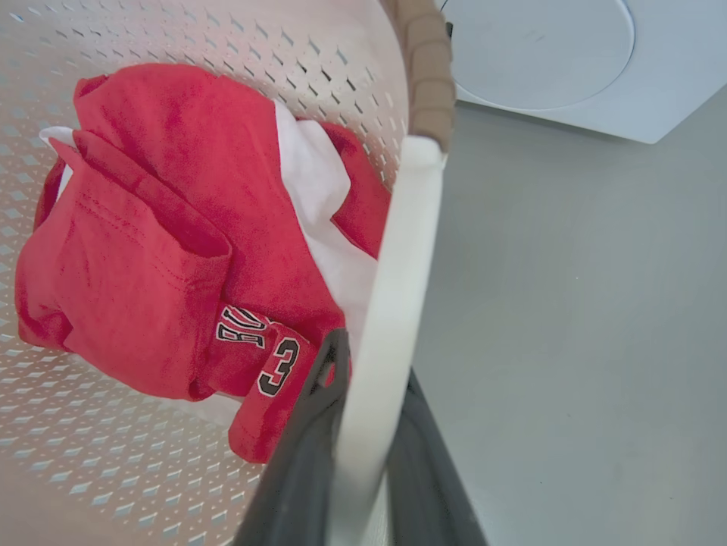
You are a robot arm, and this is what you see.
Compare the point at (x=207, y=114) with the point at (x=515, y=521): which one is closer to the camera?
the point at (x=207, y=114)

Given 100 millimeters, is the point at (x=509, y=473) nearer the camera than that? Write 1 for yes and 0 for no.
0

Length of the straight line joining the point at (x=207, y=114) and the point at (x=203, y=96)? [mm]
9 millimeters

